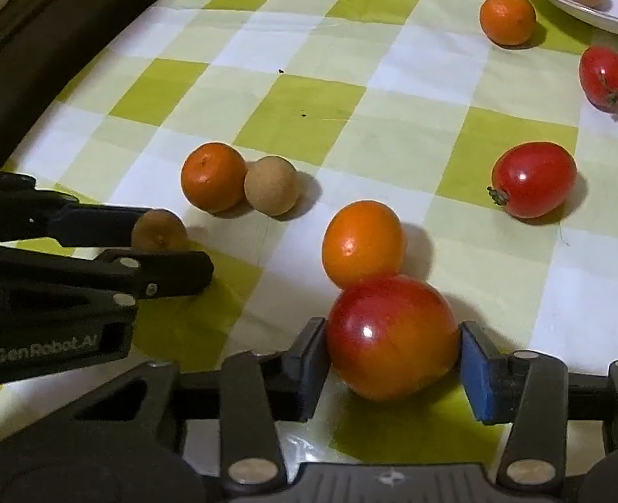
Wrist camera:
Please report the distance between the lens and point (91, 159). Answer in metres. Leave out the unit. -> 0.273
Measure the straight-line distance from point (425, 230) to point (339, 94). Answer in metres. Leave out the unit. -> 0.097
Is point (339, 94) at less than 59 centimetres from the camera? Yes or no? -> yes
